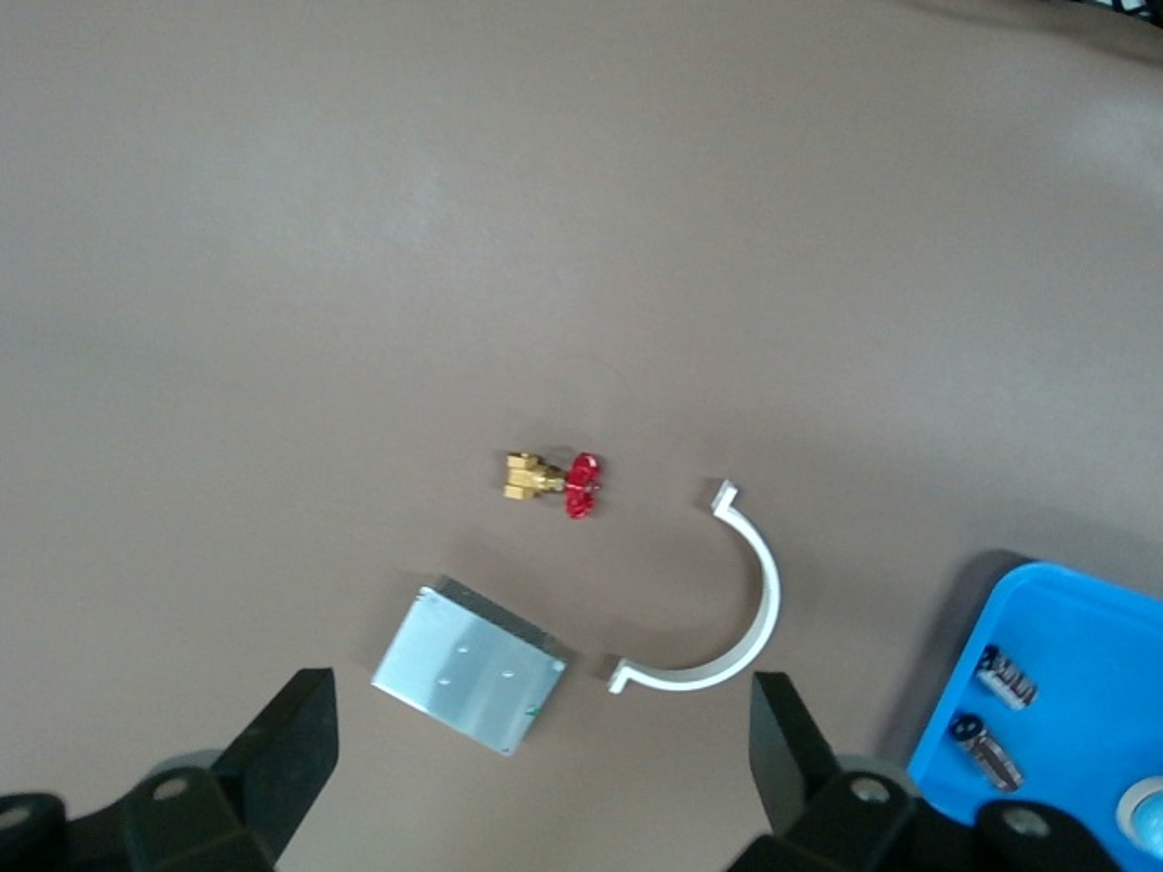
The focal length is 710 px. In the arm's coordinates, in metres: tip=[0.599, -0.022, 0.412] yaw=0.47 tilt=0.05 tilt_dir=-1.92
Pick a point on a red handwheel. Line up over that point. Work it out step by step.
Red handwheel: at (584, 476)
Going straight down, the gripper lands at: (592, 463)
Gap right in the image ≈ -0.006 m
Gap up in the image ≈ -0.008 m
Image right, in the arm's axes = (cos(yaw), sin(yaw)) = (cos(0.47), sin(0.47)) = (0.892, 0.453)
Image up, in the arm's axes = (-sin(yaw), cos(yaw)) = (-0.453, 0.892)
Move = gap right · image right + gap up · image up = -0.006 · (0.892, 0.453) + (-0.008) · (-0.453, 0.892) = (-0.002, -0.010) m
New position = tip + move = (0.599, -0.022) + (-0.002, -0.010) = (0.597, -0.032) m
Length of the move = √((-0.002)² + (-0.010)²) = 0.010 m
Lined up before moving (within 0.02 m)? 0.010 < 0.02, so yes
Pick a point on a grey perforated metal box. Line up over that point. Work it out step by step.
Grey perforated metal box: at (469, 663)
Going straight down, the gripper lands at: (592, 463)
Gap right in the image ≈ -0.103 m
Gap up in the image ≈ -0.162 m
Image right, in the arm's axes = (cos(yaw), sin(yaw)) = (cos(0.47), sin(0.47)) = (0.892, 0.453)
Image up, in the arm's axes = (-sin(yaw), cos(yaw)) = (-0.453, 0.892)
Move = gap right · image right + gap up · image up = -0.103 · (0.892, 0.453) + (-0.162) · (-0.453, 0.892) = (-0.018, -0.191) m
New position = tip + move = (0.599, -0.022) + (-0.018, -0.191) = (0.581, -0.213) m
Length of the move = √((-0.018)² + (-0.191)²) = 0.192 m
Lined up before moving (within 0.02 m)? 0.192 ≥ 0.02, so no
